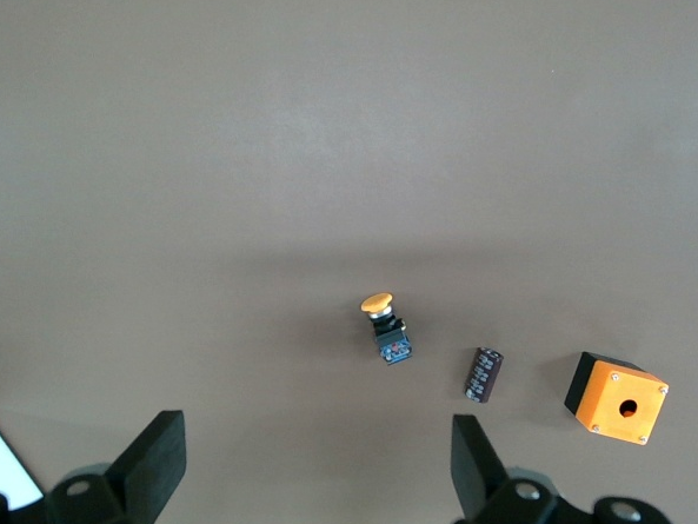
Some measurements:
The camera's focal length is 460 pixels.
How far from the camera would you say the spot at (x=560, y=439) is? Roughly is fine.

23 inches or so.

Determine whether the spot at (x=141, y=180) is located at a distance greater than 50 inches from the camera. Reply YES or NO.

NO

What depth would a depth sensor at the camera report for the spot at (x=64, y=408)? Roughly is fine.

I'd estimate 23 inches.

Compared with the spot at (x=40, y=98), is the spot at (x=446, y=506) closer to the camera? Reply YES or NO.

NO

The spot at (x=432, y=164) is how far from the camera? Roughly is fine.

Approximately 21 inches.

